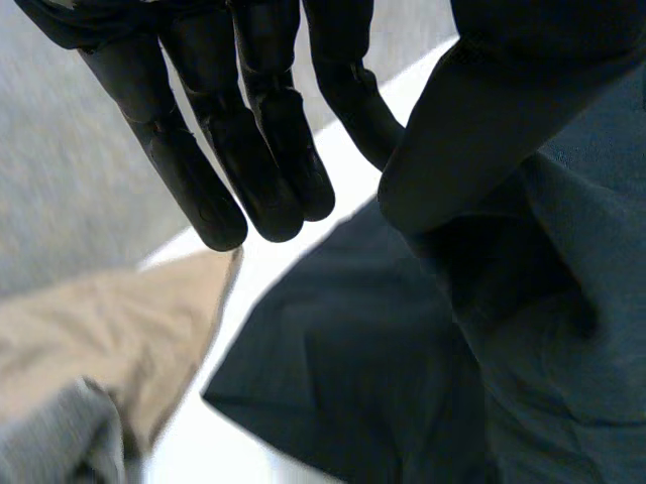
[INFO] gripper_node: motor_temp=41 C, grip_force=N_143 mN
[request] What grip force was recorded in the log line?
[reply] N_143 mN
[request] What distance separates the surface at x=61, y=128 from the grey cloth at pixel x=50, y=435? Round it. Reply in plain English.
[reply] The distance is about 46 cm.
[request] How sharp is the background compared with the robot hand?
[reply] The background is blurry, while the dark fingers look noticeably sharper.
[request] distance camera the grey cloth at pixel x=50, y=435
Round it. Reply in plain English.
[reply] That's 26 cm.
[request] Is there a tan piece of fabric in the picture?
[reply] Yes, there is.
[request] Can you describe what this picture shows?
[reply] A black robotic hand reaches over a white surface with dark, tan and grey fabrics lying on it.
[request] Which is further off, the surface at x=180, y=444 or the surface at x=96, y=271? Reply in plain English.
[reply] The surface at x=96, y=271 is farther.
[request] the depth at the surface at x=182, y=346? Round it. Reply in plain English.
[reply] Depth: 41 cm.
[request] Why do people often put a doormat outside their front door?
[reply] It lets people wipe dirt and water off their shoes before coming inside.
